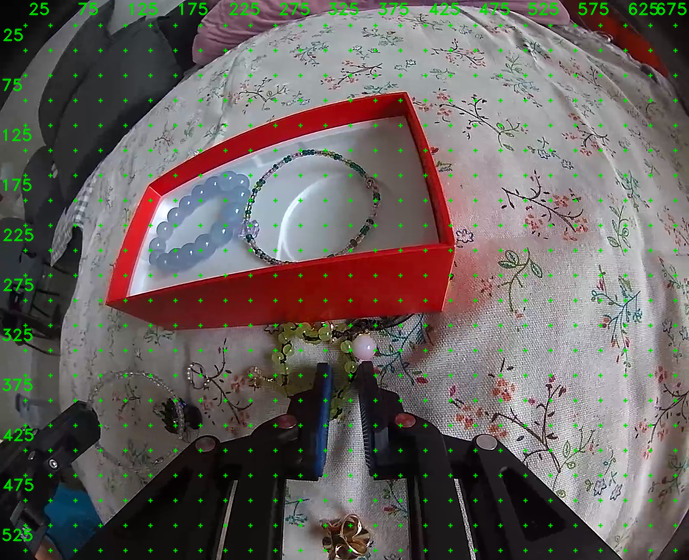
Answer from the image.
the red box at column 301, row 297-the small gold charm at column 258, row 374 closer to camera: The red box
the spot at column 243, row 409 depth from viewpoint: 5.0 inches
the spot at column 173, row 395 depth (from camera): 5.6 inches
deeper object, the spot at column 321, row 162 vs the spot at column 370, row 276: The spot at column 321, row 162
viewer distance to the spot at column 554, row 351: 3.6 inches
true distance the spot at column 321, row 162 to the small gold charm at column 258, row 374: 4.4 inches
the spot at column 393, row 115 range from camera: 4.2 inches
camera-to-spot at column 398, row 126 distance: 4.1 inches
